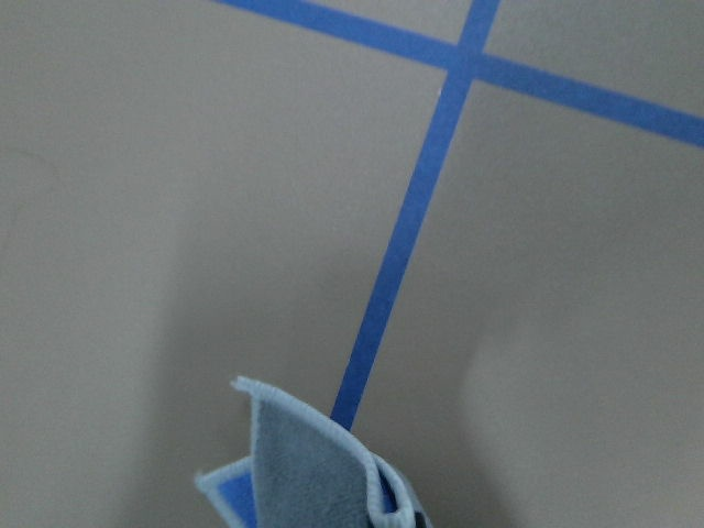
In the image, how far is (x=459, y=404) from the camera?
8.21 inches

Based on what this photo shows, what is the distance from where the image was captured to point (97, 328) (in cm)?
22.7

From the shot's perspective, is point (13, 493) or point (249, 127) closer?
point (249, 127)

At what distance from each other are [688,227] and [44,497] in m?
0.30

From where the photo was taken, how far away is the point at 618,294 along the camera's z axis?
0.20m

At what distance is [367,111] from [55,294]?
0.16 m

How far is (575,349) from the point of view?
0.659 ft

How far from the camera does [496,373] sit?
0.675 feet

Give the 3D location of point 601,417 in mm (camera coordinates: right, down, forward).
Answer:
(98, 61, 201)

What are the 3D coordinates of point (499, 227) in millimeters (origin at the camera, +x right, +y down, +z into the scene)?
(58, -14, 201)

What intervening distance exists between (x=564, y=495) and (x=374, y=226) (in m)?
0.13

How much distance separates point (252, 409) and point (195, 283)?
60 millimetres

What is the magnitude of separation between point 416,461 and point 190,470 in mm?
100

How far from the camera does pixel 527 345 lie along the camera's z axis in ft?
0.67

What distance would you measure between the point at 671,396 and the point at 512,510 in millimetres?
78

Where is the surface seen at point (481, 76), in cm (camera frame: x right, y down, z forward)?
(5.0, -7.2, 19.7)

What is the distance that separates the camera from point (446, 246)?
0.671 feet

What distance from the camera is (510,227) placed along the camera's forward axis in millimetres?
201

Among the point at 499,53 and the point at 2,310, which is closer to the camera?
the point at 499,53

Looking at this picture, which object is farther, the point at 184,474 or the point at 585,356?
the point at 184,474

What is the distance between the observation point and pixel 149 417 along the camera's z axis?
227 mm
